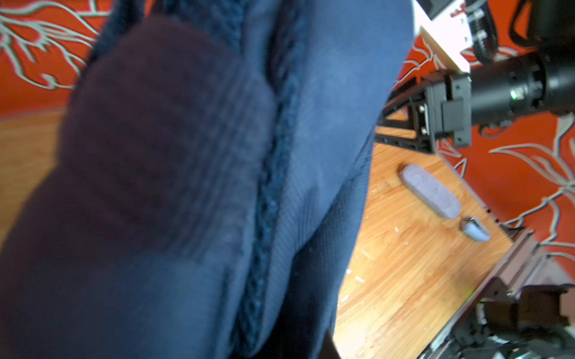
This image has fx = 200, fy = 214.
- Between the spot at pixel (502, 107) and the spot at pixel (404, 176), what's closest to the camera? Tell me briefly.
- That would be the spot at pixel (502, 107).
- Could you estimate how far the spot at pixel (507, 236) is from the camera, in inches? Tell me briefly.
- About 21.1 inches.
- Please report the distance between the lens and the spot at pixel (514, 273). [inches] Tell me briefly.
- Maybe 19.3 inches.
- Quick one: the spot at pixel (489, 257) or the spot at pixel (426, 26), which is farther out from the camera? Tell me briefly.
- Looks like the spot at pixel (489, 257).
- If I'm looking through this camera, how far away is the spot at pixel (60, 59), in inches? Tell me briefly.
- 15.0 inches, roughly.
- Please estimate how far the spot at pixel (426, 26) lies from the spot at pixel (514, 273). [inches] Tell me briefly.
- Roughly 24.6 inches in a straight line.
